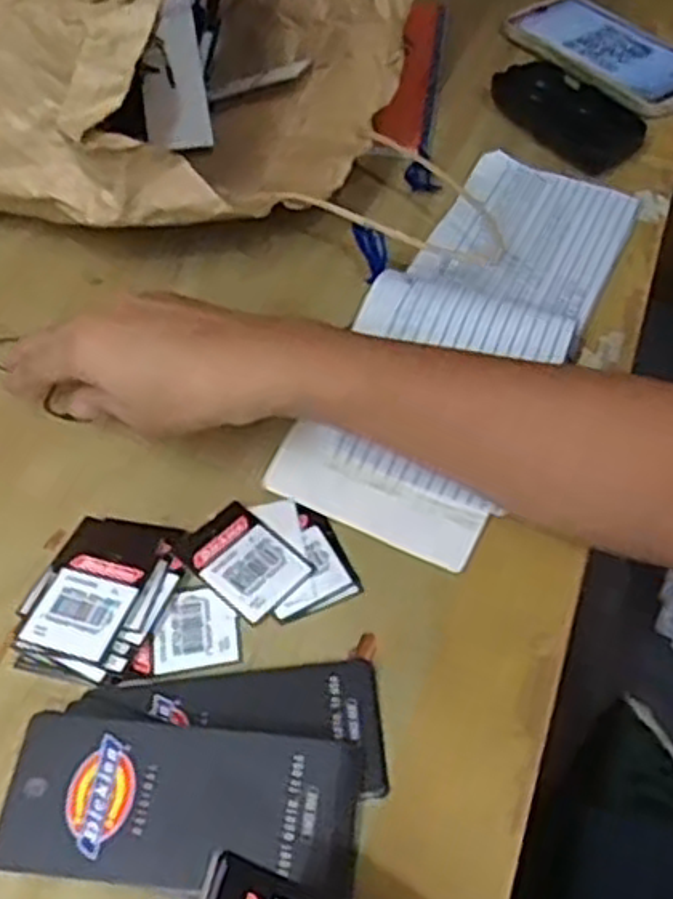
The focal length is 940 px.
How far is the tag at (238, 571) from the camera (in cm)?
40.0
